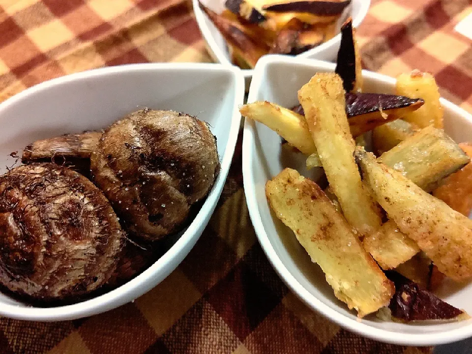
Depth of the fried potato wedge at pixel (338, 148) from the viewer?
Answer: 20.7 cm
